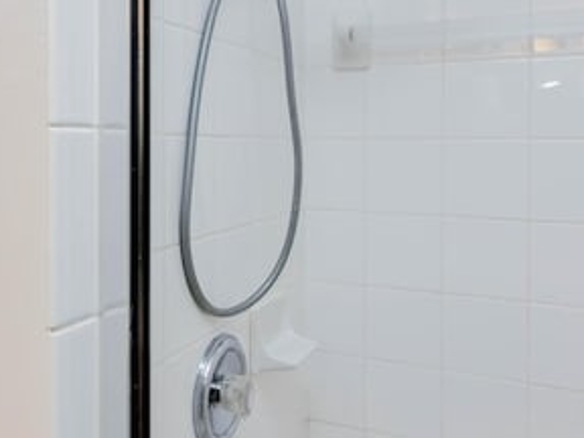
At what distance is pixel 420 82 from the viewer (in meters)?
1.41

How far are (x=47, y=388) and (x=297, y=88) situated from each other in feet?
3.13

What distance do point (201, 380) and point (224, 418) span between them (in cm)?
10

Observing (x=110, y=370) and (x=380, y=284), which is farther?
(x=380, y=284)

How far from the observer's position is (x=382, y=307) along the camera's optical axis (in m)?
1.46

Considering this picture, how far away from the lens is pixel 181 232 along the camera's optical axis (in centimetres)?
97

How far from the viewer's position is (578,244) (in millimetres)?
1335

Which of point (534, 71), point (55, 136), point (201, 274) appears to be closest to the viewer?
point (55, 136)

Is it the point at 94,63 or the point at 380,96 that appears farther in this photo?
the point at 380,96

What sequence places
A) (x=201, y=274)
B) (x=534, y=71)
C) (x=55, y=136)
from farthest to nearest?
(x=534, y=71) > (x=201, y=274) > (x=55, y=136)

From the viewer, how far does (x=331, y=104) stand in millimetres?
1468

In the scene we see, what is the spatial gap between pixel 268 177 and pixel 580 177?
1.75 ft

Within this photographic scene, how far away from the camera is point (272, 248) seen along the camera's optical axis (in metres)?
1.34

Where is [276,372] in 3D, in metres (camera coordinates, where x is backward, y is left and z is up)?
(-1.32, 0.03, -0.28)

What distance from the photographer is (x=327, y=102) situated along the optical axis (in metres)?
1.47

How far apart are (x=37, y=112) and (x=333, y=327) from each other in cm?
98

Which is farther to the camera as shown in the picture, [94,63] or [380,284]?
[380,284]

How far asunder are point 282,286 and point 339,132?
0.33 meters

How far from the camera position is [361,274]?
147 centimetres

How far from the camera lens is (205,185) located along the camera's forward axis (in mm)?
1053

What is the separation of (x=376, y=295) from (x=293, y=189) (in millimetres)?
269

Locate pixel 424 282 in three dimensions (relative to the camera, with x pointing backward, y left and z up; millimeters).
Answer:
(-1433, -247, -123)

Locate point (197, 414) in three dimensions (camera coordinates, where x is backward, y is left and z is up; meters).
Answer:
(-1.04, 0.14, -0.29)
